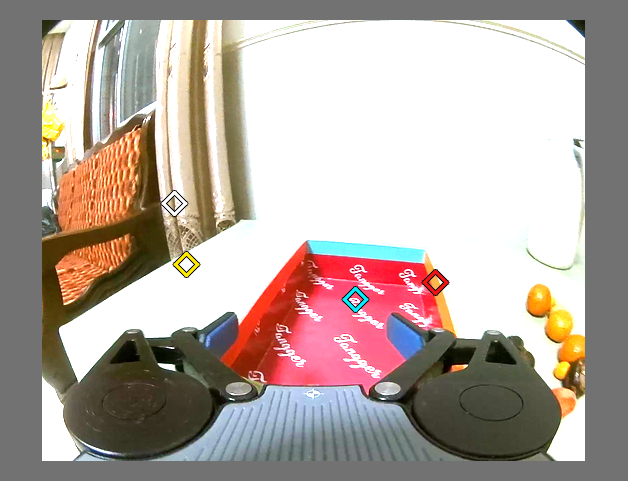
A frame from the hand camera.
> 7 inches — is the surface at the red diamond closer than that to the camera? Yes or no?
no
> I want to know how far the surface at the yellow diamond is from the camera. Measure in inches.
approximately 17.1 inches
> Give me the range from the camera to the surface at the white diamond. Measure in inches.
approximately 24.8 inches
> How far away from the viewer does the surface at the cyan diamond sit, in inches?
approximately 12.8 inches
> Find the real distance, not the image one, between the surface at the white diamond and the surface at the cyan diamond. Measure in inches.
approximately 22.6 inches
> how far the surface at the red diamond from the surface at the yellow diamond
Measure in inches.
approximately 16.3 inches
